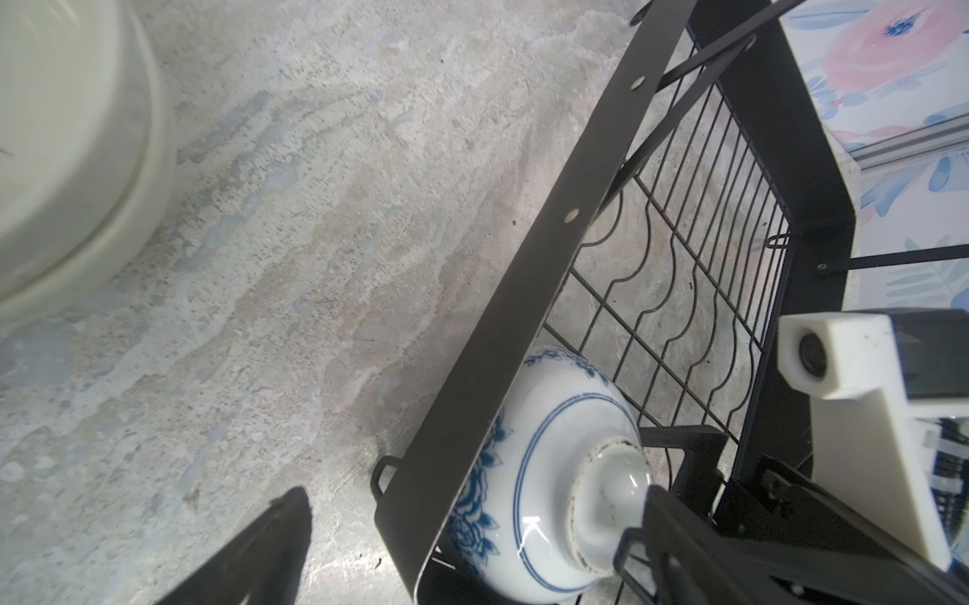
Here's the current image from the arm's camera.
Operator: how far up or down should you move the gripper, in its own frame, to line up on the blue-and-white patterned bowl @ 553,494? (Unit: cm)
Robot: Down: 2.4 cm.
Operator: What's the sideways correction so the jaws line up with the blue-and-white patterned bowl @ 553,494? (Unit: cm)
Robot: Right: 2.9 cm.
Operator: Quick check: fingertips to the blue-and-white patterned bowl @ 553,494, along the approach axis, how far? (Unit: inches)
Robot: 0.8 in.
